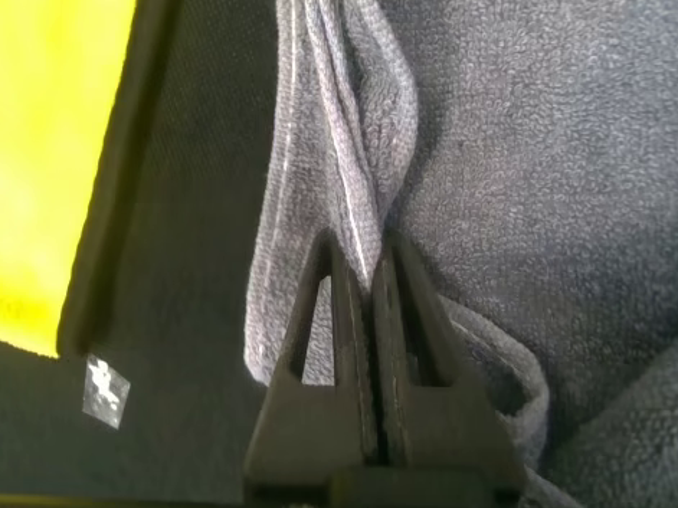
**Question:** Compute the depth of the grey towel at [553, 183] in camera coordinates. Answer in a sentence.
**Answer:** The depth is 109 mm.

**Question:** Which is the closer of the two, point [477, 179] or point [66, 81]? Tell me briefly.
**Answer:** Looks like point [477, 179].

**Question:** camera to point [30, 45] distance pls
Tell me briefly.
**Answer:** 157 mm, roughly.

